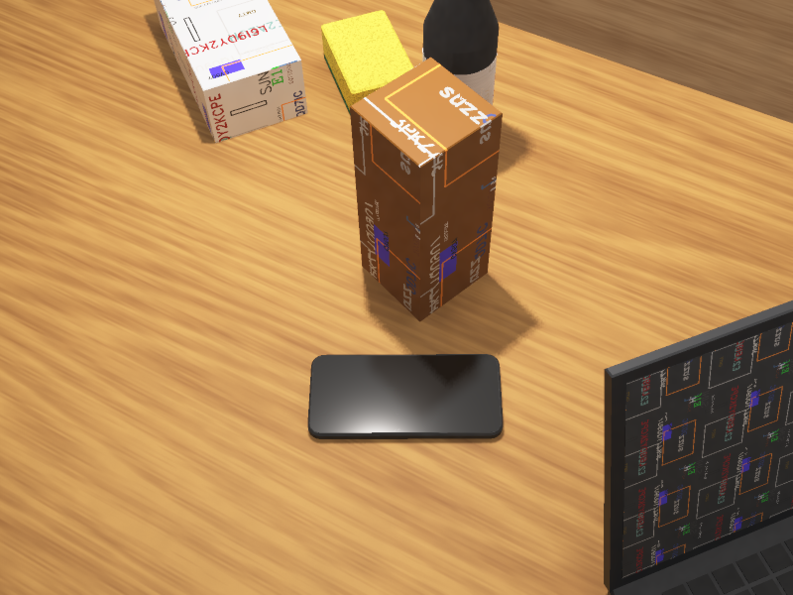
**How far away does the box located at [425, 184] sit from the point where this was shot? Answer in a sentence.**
The range from the camera to the box located at [425, 184] is 68.2cm.

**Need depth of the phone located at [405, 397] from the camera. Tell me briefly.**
The phone located at [405, 397] is at a depth of 76.8cm.

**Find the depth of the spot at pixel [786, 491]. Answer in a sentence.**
The photo places the spot at pixel [786, 491] at a depth of 68.3cm.

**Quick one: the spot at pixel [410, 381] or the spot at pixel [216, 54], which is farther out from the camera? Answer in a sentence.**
Of the spot at pixel [216, 54] and the spot at pixel [410, 381], the one with the larger depth is the spot at pixel [216, 54].

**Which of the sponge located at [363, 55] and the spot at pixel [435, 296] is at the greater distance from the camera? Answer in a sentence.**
Of the two, the sponge located at [363, 55] and the spot at pixel [435, 296], the farther is the sponge located at [363, 55].

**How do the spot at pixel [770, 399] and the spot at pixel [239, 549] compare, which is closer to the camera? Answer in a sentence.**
Between the spot at pixel [770, 399] and the spot at pixel [239, 549], the lens is nearest to the spot at pixel [770, 399].

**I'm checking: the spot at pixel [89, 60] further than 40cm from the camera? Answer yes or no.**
Yes.

